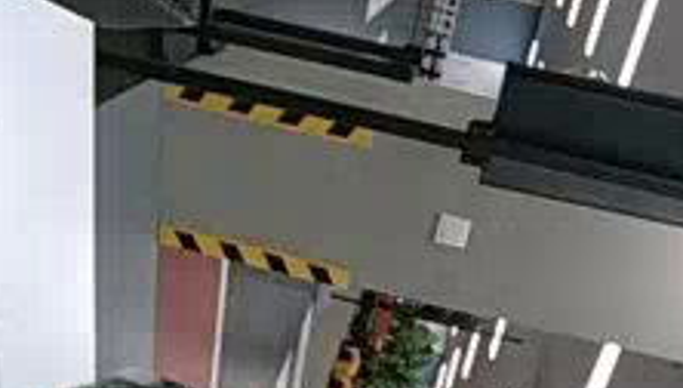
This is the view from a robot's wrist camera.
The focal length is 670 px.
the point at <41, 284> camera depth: 0.59 m.
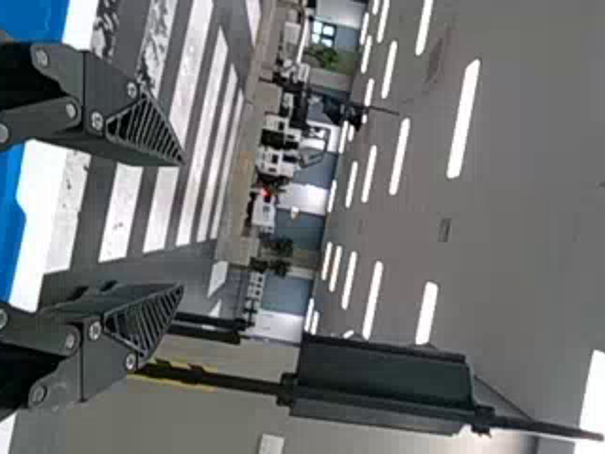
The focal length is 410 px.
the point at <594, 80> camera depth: 2.39 m.
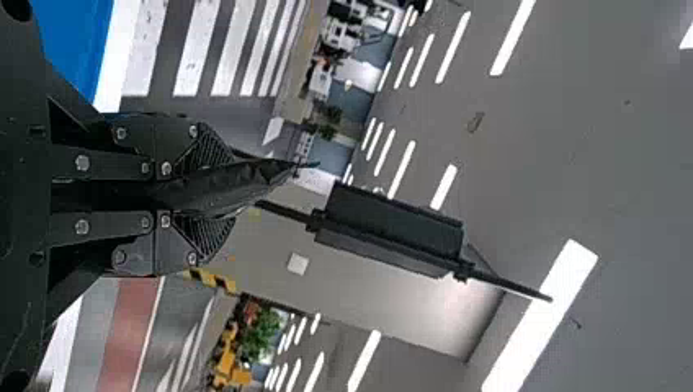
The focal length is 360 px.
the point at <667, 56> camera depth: 1.96 m.
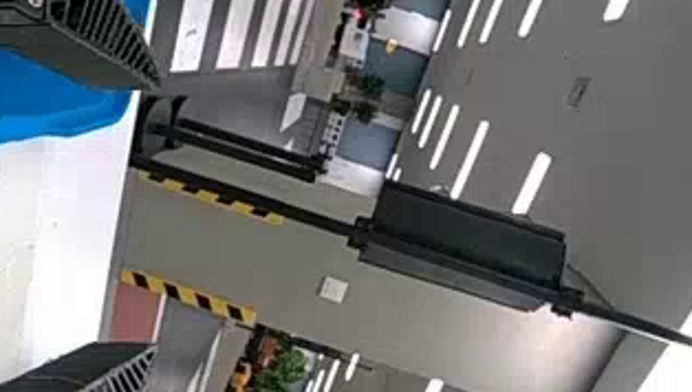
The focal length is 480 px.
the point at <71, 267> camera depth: 0.50 m.
